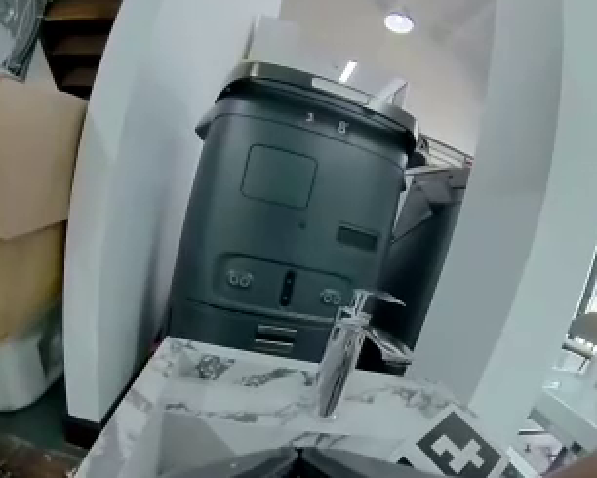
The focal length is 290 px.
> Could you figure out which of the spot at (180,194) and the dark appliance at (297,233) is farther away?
The spot at (180,194) is the farther one.
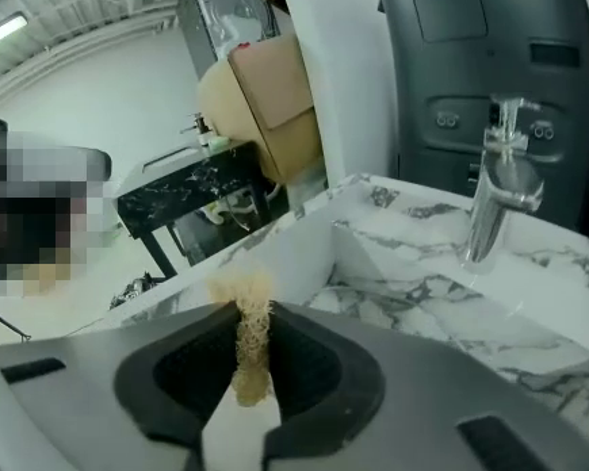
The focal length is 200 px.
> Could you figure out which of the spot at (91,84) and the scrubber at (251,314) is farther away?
The spot at (91,84) is the farther one.
